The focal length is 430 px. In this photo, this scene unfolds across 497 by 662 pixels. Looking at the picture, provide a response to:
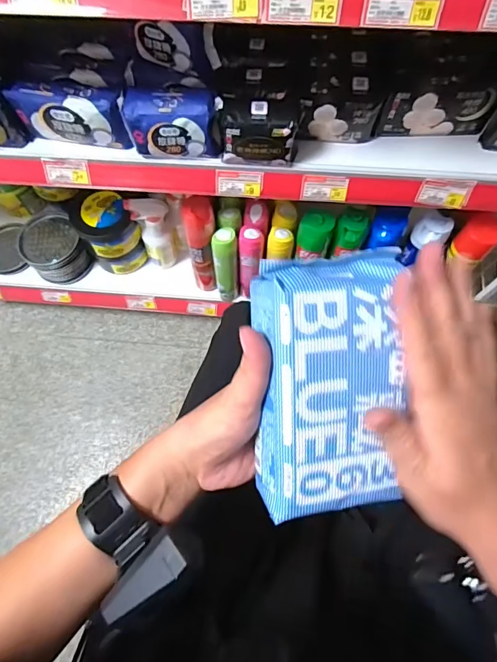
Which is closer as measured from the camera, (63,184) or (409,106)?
(409,106)

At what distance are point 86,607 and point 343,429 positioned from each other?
0.203m

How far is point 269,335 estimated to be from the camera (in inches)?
9.88

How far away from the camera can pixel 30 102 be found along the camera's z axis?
59.7cm

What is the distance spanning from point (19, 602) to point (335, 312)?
26.6 centimetres

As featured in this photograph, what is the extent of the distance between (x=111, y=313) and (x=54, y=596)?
90.4 centimetres

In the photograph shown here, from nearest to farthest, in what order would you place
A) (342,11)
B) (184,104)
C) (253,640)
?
(253,640) → (342,11) → (184,104)

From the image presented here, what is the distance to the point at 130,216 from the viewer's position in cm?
86.5

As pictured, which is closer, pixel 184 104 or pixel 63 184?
pixel 184 104

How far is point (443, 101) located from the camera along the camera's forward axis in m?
0.608

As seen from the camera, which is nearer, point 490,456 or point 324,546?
point 490,456

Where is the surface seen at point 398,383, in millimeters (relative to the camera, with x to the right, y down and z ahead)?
(92, 33, 266)

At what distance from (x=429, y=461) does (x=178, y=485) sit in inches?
6.36

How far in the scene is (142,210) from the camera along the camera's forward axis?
86.1cm

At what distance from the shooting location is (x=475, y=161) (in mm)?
708

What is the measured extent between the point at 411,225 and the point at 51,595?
0.777 m

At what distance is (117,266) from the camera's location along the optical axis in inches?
39.12

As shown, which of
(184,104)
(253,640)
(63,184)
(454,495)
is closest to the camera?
(253,640)

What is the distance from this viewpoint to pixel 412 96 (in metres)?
0.600

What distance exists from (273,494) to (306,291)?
5.16 inches

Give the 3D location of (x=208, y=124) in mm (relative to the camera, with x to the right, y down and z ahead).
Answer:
(-56, -288, 592)

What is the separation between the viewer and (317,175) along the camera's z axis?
2.138 ft

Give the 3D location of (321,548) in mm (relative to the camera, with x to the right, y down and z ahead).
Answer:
(74, 222, 436)
